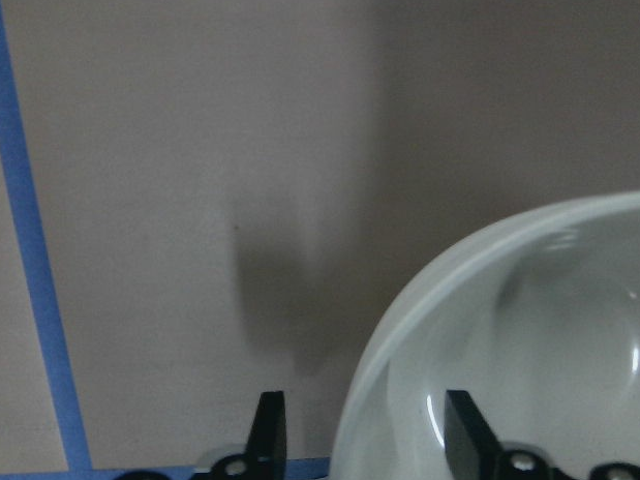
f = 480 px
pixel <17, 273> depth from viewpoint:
17.9 cm
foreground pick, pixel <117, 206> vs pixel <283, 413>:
pixel <283, 413>
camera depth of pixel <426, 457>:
17.8 cm
